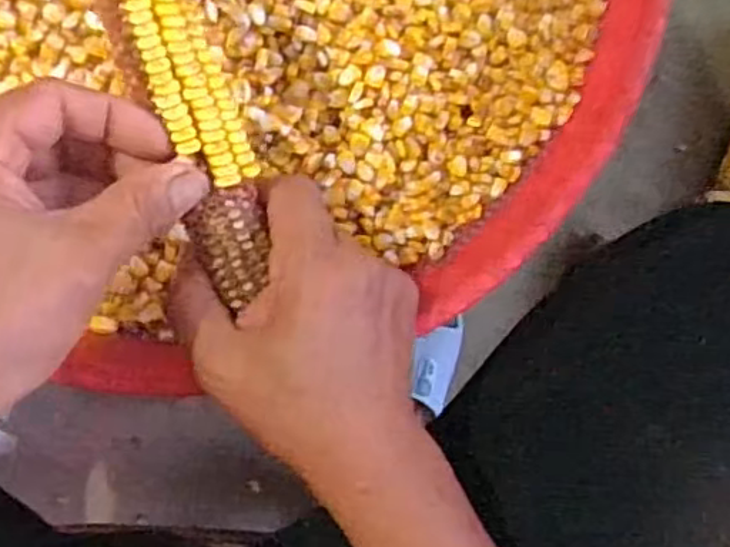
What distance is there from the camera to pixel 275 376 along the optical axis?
307 millimetres

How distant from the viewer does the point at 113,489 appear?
2.521ft

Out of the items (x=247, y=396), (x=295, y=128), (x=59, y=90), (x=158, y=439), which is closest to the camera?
(x=59, y=90)

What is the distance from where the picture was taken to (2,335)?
0.246 metres

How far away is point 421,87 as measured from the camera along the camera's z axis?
0.411 m

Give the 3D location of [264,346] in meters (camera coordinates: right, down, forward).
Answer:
(-0.038, 0.028, 0.308)

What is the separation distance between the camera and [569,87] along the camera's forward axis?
16.22 inches

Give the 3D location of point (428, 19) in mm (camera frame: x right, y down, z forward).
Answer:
(33, -130, 410)

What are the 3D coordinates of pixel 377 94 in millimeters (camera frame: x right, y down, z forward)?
(6, -91, 408)

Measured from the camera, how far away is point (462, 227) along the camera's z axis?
1.355 feet

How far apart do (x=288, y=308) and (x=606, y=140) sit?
0.571 ft

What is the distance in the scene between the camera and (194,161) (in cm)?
30.7

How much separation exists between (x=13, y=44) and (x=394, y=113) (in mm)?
189

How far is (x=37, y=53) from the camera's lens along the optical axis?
404 millimetres

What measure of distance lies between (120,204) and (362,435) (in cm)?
12.4

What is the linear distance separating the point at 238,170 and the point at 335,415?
101mm

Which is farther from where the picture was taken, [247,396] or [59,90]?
[247,396]

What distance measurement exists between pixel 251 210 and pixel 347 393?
0.269 ft

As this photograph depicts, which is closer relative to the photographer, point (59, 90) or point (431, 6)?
point (59, 90)

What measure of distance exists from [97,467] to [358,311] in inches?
21.50

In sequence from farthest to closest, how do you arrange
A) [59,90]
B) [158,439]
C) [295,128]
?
[158,439] > [295,128] > [59,90]

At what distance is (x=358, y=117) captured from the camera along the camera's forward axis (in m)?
0.409

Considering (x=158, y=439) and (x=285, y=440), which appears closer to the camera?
(x=285, y=440)
